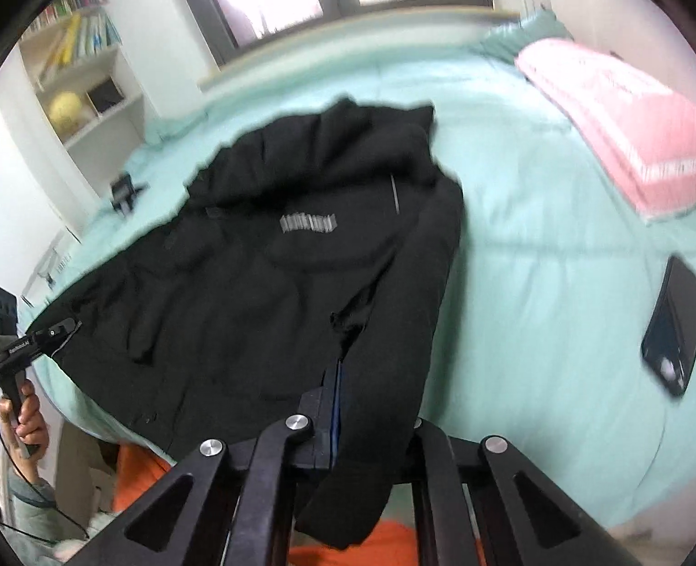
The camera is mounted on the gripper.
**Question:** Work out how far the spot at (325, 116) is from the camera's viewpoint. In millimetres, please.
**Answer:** 385

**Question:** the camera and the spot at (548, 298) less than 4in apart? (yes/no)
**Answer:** no

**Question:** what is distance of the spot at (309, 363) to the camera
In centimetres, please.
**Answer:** 20

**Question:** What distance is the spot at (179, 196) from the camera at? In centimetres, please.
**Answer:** 58

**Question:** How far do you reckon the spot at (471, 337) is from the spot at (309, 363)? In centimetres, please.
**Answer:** 12

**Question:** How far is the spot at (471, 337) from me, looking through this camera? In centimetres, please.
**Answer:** 19

